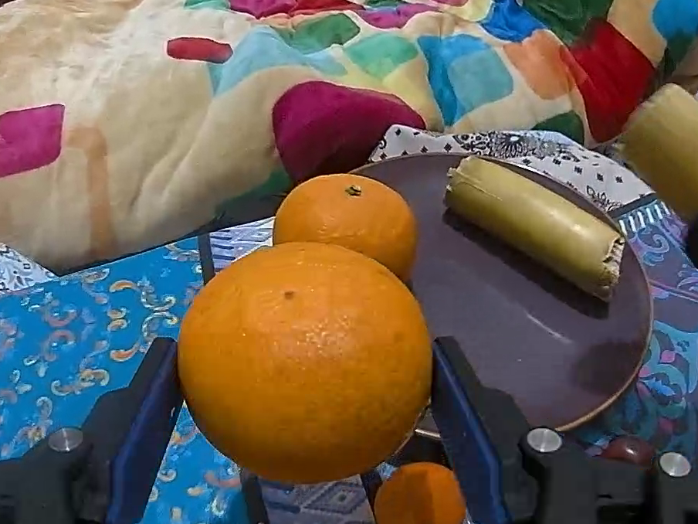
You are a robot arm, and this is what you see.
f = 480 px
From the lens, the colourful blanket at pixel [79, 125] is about 17.2 inches away.
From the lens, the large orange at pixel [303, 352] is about 3.7 inches away.
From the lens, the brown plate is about 7.9 inches away.
